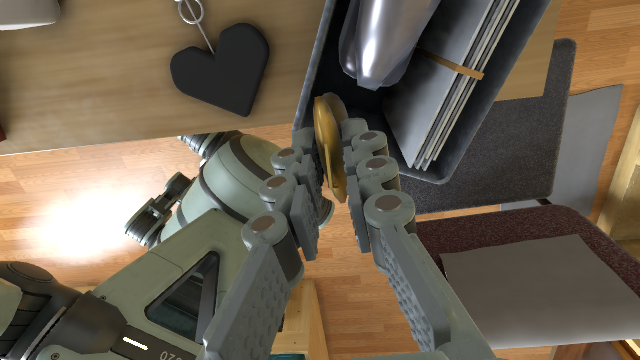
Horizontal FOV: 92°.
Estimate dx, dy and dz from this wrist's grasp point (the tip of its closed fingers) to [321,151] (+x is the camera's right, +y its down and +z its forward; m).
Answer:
(-0.005, -0.003, -0.008)

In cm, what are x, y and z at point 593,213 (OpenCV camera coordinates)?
(121.5, 14.9, 138.8)

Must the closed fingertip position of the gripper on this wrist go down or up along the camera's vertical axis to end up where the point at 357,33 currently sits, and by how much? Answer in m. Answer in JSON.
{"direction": "up", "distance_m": 0.084}

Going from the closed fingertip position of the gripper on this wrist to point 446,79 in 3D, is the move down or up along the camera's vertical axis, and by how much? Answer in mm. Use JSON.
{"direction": "up", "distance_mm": 54}

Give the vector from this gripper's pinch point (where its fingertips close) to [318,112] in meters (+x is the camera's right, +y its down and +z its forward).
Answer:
(-0.006, -0.020, -0.013)

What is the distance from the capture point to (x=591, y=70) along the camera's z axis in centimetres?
111.1

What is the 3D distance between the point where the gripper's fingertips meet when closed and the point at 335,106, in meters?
0.036

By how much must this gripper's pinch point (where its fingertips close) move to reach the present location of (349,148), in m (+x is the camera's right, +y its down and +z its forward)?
(0.006, -0.003, -0.019)

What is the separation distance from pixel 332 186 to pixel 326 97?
69 millimetres

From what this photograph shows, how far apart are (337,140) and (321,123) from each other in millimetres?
13

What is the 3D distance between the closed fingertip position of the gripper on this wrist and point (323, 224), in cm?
72.9

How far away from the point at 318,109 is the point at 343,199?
0.157ft

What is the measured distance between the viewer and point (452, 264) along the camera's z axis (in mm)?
644

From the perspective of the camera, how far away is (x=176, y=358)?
1.509 feet

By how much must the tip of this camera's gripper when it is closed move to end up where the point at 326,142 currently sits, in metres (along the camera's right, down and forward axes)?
(-0.003, -0.007, -0.012)

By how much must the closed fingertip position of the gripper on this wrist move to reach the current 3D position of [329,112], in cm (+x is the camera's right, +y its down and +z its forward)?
(-0.2, -2.1, -0.9)

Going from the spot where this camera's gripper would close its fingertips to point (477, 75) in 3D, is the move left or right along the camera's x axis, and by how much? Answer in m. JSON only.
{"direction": "right", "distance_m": 0.089}

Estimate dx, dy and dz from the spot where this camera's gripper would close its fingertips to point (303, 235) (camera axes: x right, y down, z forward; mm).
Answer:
(-11, 28, -45)

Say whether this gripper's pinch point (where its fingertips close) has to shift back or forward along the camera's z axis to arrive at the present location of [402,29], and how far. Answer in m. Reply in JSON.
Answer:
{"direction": "forward", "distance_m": 0.034}

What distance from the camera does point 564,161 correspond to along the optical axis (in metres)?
1.270
